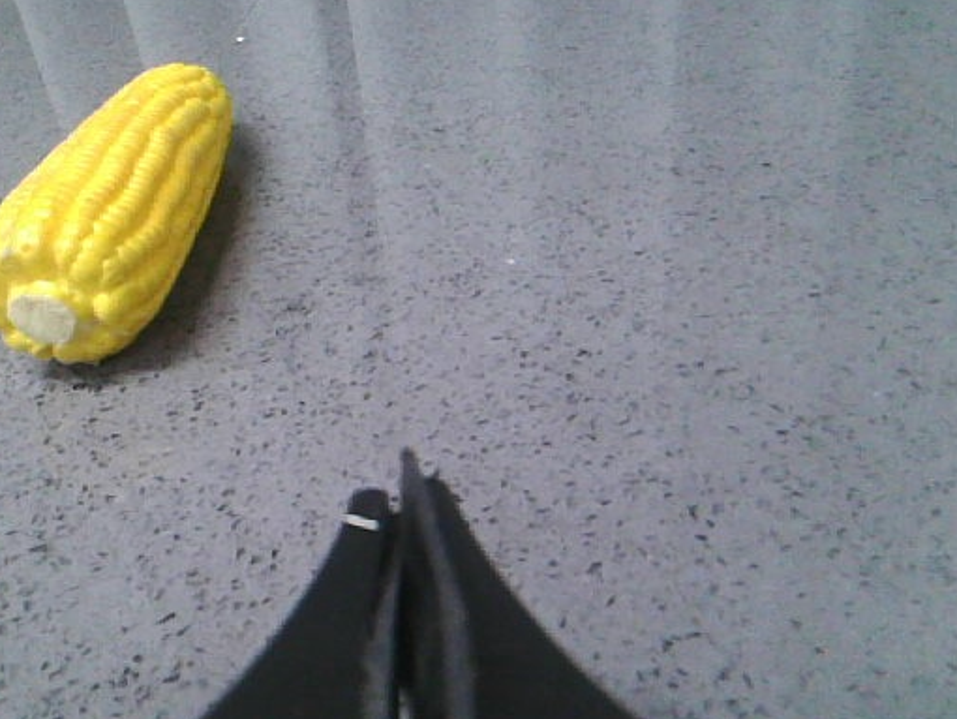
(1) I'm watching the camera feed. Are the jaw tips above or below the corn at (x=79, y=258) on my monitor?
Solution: below
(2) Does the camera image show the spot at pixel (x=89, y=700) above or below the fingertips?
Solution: below
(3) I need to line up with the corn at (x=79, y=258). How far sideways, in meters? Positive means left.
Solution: 0.082
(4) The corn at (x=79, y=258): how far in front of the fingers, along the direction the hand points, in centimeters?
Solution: 12.6
